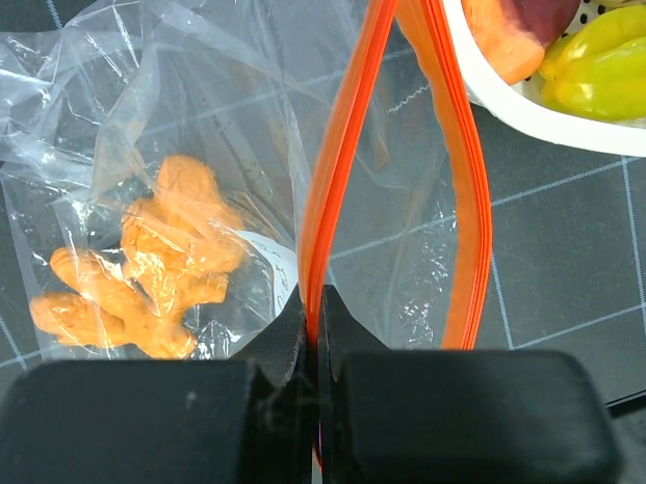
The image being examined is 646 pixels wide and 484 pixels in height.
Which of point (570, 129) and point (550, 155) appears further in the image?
point (550, 155)

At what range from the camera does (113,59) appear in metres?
0.233

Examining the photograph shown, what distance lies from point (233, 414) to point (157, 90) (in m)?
0.249

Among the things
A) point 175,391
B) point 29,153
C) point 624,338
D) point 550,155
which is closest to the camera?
point 175,391

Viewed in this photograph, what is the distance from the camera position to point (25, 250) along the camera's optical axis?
249 mm

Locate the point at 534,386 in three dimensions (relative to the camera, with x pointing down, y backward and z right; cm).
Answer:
(1.2, -3.2, 1.7)

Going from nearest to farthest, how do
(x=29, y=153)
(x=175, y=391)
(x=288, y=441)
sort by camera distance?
(x=175, y=391) → (x=288, y=441) → (x=29, y=153)

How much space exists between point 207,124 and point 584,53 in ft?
0.693

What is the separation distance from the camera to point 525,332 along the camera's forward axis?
0.951ft

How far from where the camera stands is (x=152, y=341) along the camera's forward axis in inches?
9.69

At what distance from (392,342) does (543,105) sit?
17.4cm

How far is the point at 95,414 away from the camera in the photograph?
0.031 metres

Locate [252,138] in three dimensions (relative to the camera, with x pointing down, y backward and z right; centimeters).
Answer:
(-6.3, -24.8, -4.3)

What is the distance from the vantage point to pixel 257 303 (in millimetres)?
261

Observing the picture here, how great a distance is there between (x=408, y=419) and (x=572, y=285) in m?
0.307

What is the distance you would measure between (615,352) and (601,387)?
2.9 cm

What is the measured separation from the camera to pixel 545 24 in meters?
0.220

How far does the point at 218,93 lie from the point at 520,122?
0.547 feet

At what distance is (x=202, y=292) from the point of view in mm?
247

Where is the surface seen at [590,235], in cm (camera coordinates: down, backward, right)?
(-0.5, -28.0, 18.6)

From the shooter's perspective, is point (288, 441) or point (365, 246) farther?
point (365, 246)

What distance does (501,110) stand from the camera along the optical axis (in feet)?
0.564

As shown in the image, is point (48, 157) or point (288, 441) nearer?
point (288, 441)
